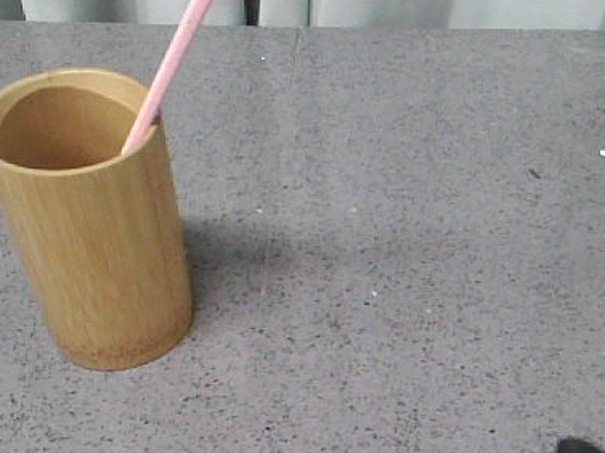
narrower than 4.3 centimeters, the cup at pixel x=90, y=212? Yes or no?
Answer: no
